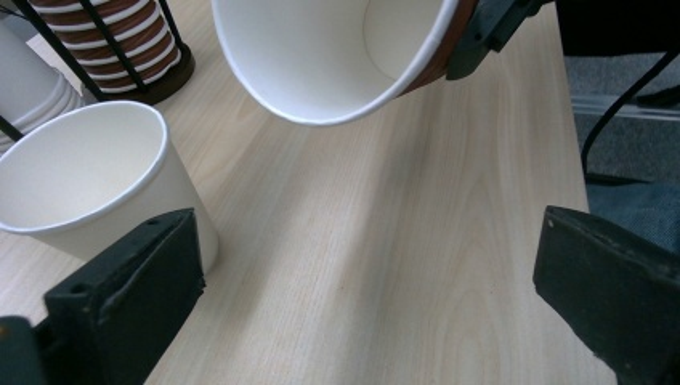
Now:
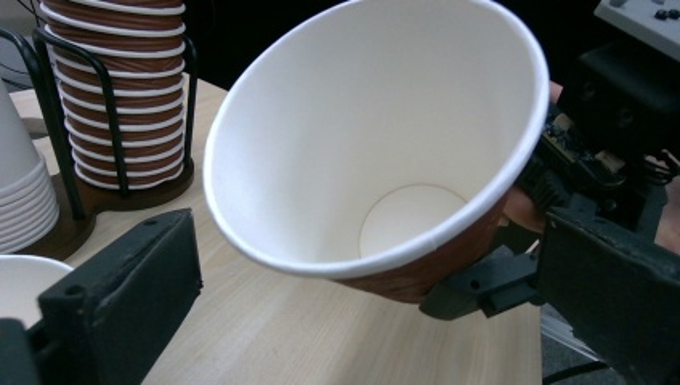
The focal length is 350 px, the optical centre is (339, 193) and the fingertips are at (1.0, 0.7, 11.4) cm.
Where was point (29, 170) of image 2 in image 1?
[54, 86]
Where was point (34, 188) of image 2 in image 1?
[67, 101]
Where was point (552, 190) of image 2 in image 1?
out of view
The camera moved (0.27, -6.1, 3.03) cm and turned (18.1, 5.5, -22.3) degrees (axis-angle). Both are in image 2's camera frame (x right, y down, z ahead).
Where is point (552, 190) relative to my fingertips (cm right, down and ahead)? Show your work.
In image 1: out of view, so can't triangulate
Depth by eye ~ 15.5 cm
Right of the camera = (x - centre x) * depth / focal length = (552 - 339) * 15.5 / 350 = 9.4 cm
Down from the camera = (y - centre y) * depth / focal length = (190 - 193) * 15.5 / 350 = -0.1 cm
From the fingertips = (right, down, depth) - fingertips = (9.4, -0.1, 15.5) - (1.0, 0.7, 11.4) = (8.4, -0.8, 4.1) cm
Between the fingers? no
